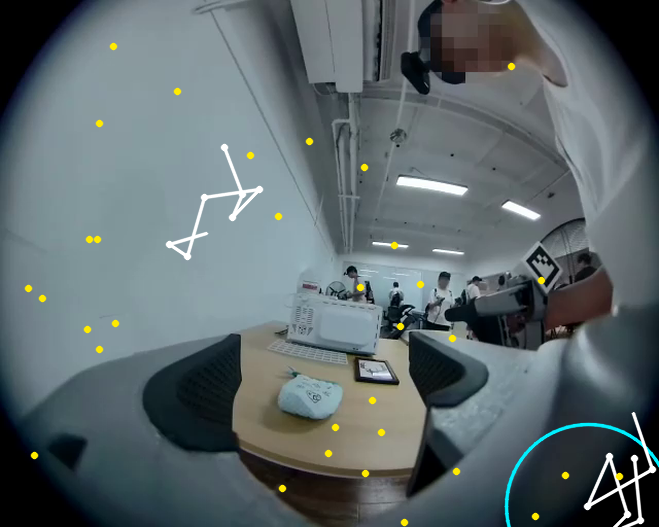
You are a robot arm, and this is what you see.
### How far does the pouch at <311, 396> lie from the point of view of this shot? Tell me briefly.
Roughly 0.28 meters.

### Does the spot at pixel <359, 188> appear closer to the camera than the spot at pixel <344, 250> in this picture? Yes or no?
yes

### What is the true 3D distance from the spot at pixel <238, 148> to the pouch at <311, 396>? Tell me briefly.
Around 1.16 meters.

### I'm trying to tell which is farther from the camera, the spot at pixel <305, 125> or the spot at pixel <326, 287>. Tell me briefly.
My answer is the spot at pixel <326, 287>.

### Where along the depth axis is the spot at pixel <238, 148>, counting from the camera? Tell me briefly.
Roughly 0.71 meters.

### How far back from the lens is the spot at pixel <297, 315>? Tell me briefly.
0.77 meters.

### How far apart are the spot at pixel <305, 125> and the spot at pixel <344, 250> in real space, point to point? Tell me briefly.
Best guess: 4.51 meters.

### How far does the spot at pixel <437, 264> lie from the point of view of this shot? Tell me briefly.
I'd say 5.22 meters.

